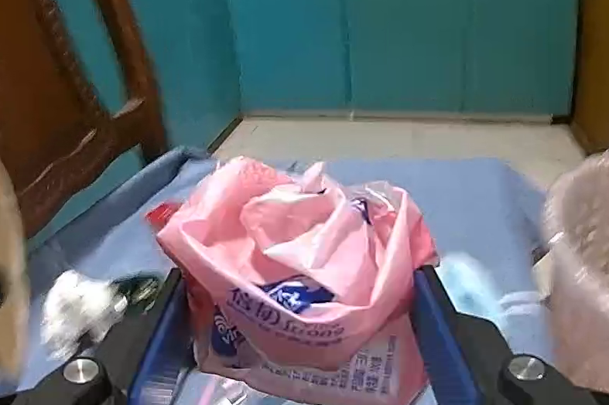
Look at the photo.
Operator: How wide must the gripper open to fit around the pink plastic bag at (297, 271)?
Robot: ~51 mm.
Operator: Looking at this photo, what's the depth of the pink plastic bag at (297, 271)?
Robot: ~98 mm.
